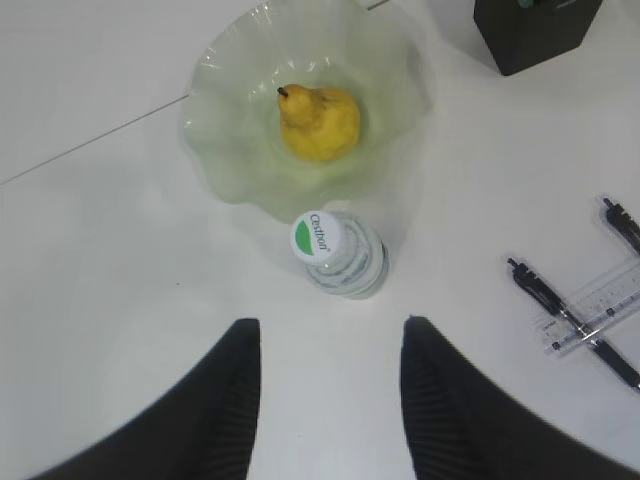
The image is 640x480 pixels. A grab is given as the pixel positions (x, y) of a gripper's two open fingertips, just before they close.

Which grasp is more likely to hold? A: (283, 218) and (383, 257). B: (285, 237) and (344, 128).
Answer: A

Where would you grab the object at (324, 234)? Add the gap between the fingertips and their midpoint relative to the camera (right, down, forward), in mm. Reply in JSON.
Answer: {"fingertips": [[305, 307], [363, 190]], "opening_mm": 81, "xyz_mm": [9, 15, 306]}

